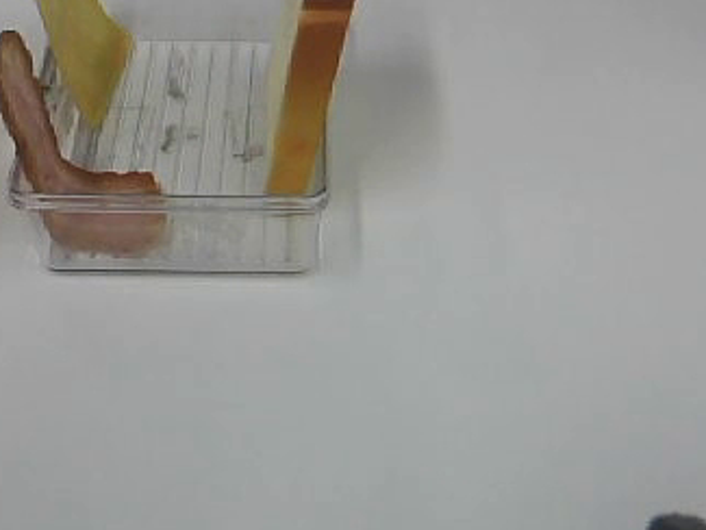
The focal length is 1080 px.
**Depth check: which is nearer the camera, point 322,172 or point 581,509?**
Between point 322,172 and point 581,509, the one closer to the camera is point 581,509.

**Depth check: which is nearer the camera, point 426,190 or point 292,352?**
Between point 426,190 and point 292,352, the one closer to the camera is point 292,352.

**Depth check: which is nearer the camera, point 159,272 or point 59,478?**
Between point 159,272 and point 59,478, the one closer to the camera is point 59,478.

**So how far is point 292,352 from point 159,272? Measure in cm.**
Measured point to point, point 292,352 and point 159,272 are 7.4 cm apart.

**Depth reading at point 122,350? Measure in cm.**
The estimated depth of point 122,350 from the camera is 44.4 cm.

